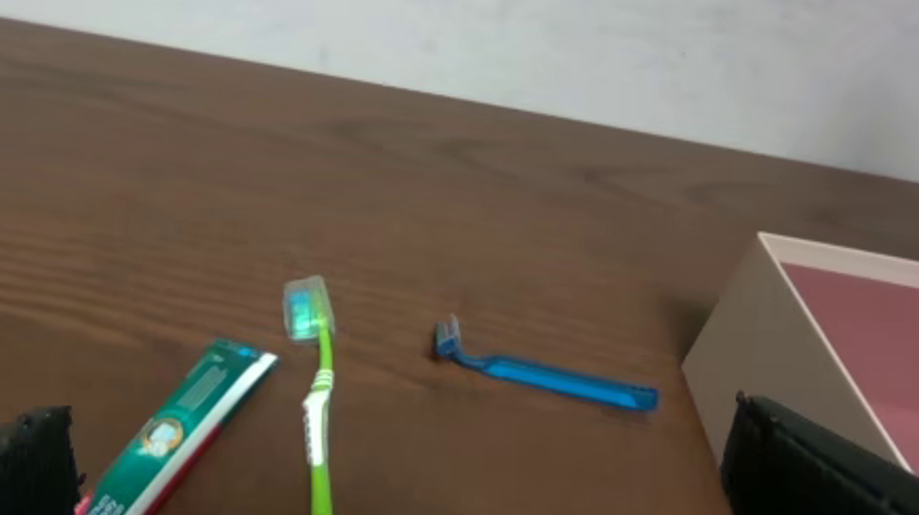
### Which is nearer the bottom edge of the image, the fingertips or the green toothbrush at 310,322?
the fingertips

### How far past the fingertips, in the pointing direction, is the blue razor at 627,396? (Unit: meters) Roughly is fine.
approx. 0.18 meters

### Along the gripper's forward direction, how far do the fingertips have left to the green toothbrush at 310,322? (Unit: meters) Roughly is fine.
approx. 0.20 meters

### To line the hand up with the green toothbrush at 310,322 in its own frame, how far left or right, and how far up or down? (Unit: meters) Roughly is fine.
0.04 meters left / 0.13 meters down

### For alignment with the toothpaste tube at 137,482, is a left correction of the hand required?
yes

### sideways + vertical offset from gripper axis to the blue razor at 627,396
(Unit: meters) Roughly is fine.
0.12 meters right / 0.16 meters down

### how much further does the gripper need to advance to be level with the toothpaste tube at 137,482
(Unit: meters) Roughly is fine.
approx. 0.10 meters

